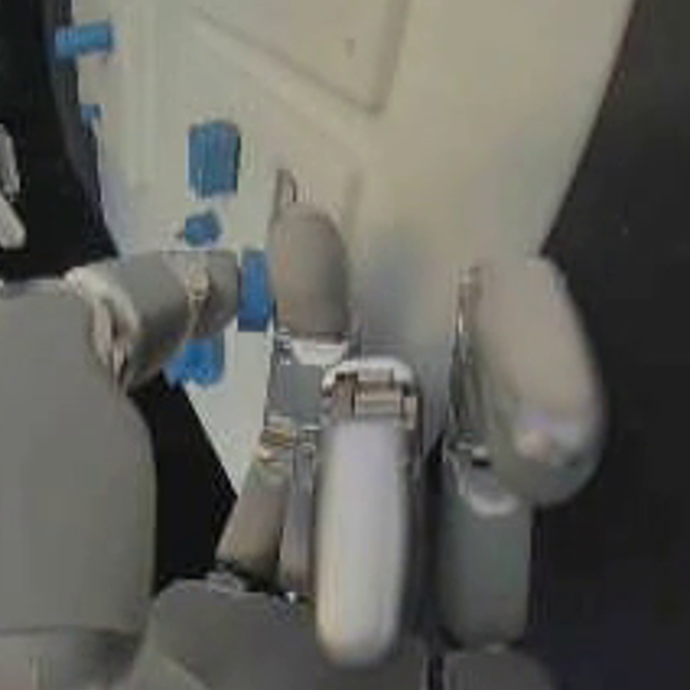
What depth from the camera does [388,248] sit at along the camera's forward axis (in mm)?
140

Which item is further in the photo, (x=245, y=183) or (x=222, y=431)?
(x=222, y=431)

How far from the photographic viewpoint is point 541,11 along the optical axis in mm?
88

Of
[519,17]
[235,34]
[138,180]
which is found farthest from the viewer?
[138,180]

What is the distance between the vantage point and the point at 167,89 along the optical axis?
7.85 inches

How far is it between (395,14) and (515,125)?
0.04 metres

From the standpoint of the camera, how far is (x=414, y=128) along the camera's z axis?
0.12m

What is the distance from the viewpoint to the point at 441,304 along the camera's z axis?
13.3 cm

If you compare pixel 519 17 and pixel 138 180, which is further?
pixel 138 180

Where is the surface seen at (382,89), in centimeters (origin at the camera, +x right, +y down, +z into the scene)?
(1.3, -5.7, 12.0)

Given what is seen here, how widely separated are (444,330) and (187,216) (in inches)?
6.09

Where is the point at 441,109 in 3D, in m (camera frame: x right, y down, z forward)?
(0.028, -0.049, 0.114)

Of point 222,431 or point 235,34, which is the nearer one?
point 235,34

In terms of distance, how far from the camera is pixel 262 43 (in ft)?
0.47

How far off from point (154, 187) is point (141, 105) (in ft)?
0.14

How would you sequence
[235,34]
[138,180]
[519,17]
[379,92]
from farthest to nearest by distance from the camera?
[138,180] → [235,34] → [379,92] → [519,17]

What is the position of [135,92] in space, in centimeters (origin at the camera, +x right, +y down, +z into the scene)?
(-11.8, -12.3, 22.5)

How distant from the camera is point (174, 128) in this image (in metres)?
0.21

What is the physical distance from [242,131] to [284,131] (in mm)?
25

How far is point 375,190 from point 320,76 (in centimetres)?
3.3

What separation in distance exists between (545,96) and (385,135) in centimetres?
4.9

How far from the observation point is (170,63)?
0.623 ft

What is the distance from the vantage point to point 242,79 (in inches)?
6.22
